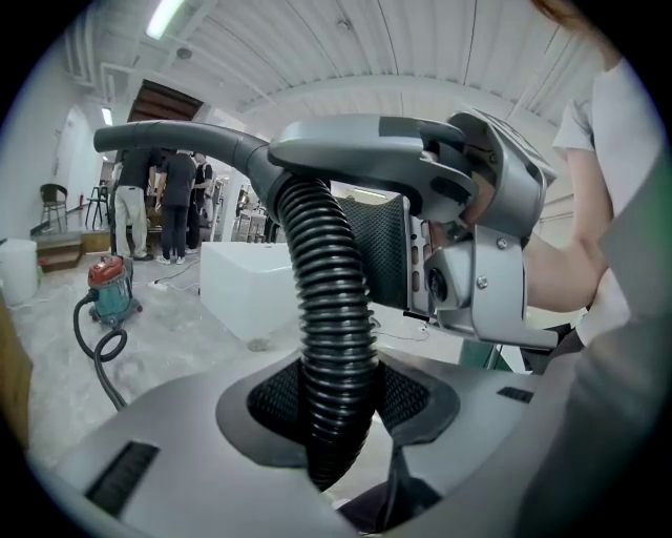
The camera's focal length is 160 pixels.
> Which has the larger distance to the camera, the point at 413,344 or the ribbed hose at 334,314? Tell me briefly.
I'd go with the point at 413,344.
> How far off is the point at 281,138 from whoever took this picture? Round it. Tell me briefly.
It's roughly 9 cm from the lens.
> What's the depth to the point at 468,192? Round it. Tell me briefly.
8 cm or so.
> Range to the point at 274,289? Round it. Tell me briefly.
109 cm.
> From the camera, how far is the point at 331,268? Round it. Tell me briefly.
Its depth is about 7 cm.
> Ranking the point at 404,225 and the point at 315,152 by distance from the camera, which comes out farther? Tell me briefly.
The point at 404,225 is the more distant one.
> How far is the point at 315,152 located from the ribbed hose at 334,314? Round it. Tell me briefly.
Approximately 9 cm.
